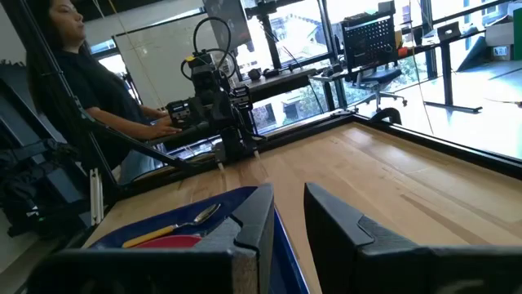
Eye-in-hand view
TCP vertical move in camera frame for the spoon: Down.
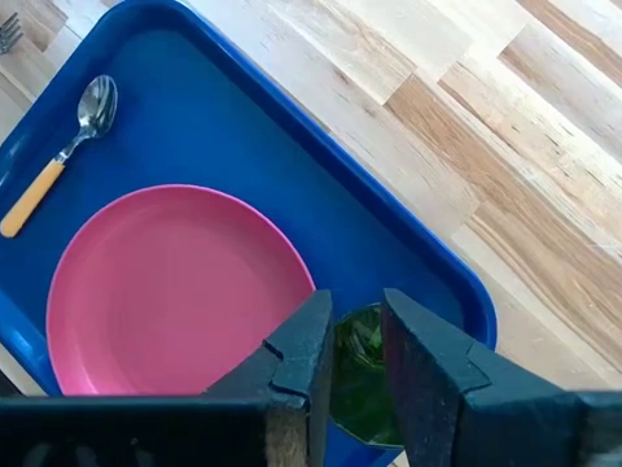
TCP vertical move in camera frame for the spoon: Up.
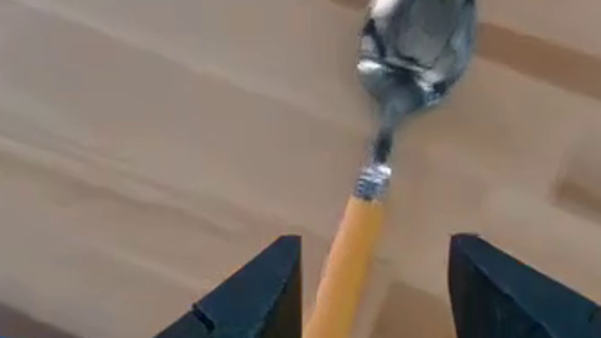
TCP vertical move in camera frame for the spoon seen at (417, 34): Up.
